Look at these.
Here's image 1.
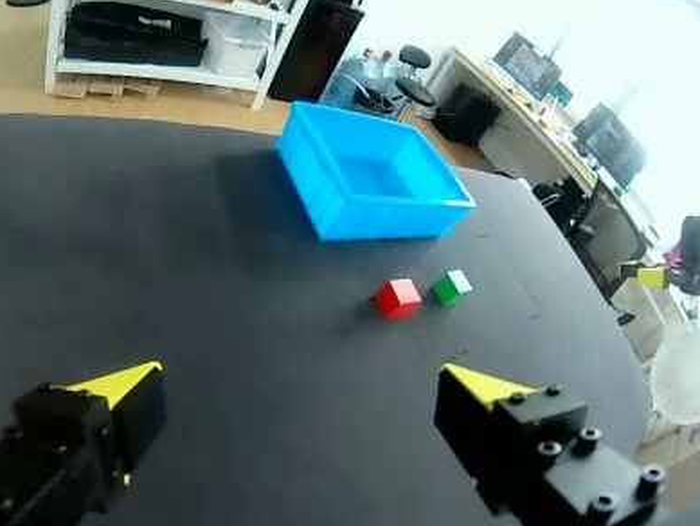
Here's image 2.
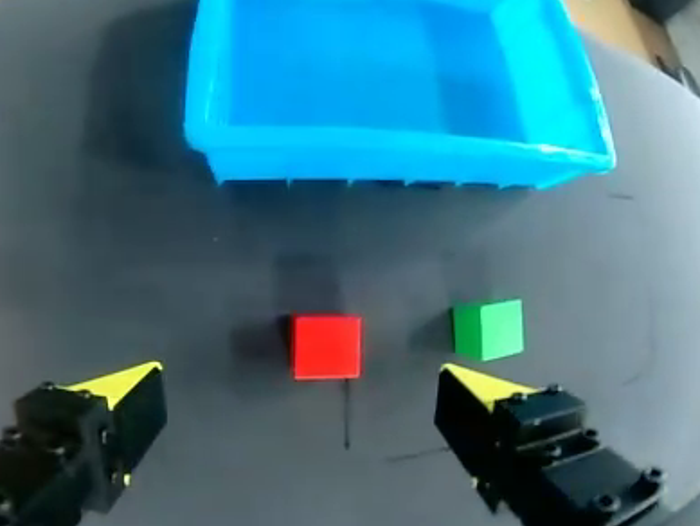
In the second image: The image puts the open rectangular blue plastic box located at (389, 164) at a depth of 180 millimeters.
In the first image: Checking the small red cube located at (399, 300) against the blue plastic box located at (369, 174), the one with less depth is the small red cube.
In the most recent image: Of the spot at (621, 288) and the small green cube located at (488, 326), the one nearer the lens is the small green cube located at (488, 326).
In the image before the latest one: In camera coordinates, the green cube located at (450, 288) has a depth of 435 millimeters.
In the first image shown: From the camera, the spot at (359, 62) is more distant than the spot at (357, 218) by 1687 millimeters.
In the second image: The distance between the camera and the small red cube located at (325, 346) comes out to 174 millimeters.
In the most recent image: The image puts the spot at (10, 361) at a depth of 148 millimeters.
